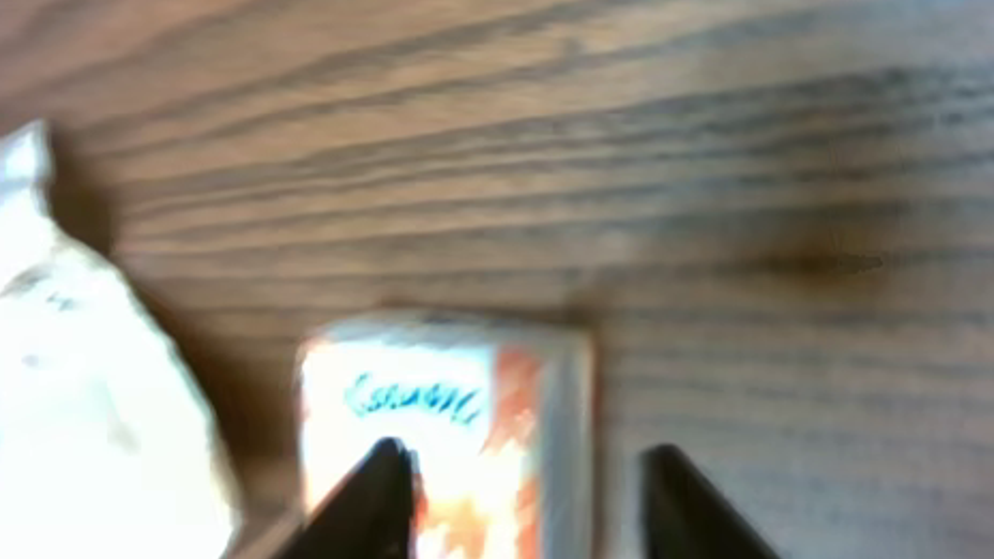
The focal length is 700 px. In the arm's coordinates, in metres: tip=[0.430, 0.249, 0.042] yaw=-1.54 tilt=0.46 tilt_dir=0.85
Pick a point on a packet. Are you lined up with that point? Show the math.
Packet: pixel (463, 384)
Going straight down, the gripper lands at: (627, 370)
Error right in the image ≈ -0.021 m
Error up in the image ≈ 0.005 m, ignoring height (the point only appears below the landing spot because of the viewpoint)
Image right, in the arm's axes = (cos(yaw), sin(yaw)) = (cos(-1.54), sin(-1.54)) = (0.031, -1.000)
Image up, in the arm's axes = (-sin(yaw), cos(yaw)) = (1.000, 0.031)
Move = error right · image right + error up · image up = -0.021 · (0.031, -1.000) + 0.005 · (1.000, 0.031) = (0.004, 0.021) m
Target = tip + move = (0.430, 0.249) + (0.004, 0.021) = (0.434, 0.270) m
Distance to move = √(0.004² + 0.021²) = 0.021 m
Lined up (within 0.02 m)? 0.021 ≥ 0.02, so no
